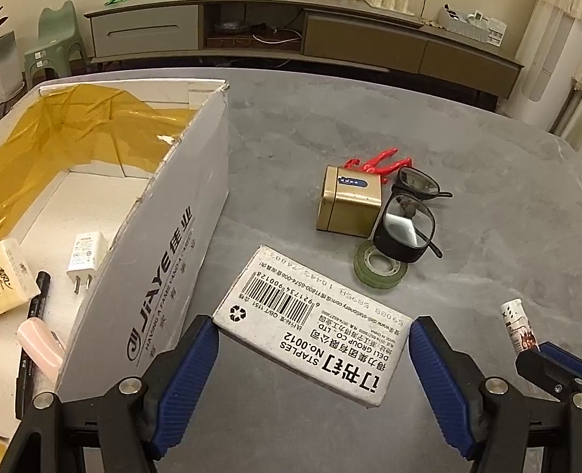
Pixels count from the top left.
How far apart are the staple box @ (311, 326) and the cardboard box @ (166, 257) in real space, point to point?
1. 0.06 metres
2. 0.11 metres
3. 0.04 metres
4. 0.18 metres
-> 2.
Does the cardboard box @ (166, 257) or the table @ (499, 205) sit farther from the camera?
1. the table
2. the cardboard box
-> 1.
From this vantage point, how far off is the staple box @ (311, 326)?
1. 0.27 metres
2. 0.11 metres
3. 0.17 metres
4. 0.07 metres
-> 2.
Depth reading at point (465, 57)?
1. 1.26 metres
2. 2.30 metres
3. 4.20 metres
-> 1.
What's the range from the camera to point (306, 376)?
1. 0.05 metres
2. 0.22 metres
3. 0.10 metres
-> 3.
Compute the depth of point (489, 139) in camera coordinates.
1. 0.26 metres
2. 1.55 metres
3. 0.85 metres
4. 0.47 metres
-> 4.
